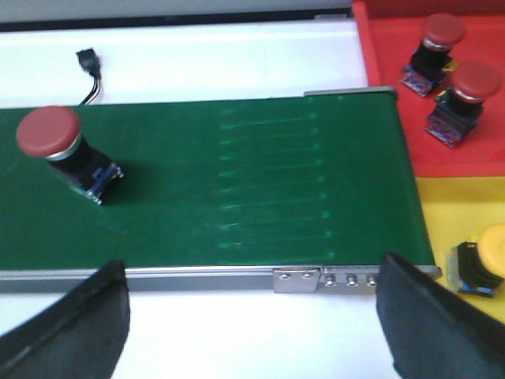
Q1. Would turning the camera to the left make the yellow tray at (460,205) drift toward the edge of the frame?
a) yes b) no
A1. a) yes

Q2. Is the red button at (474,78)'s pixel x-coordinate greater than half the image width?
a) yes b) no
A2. a) yes

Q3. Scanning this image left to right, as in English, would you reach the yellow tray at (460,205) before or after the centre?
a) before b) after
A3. b) after

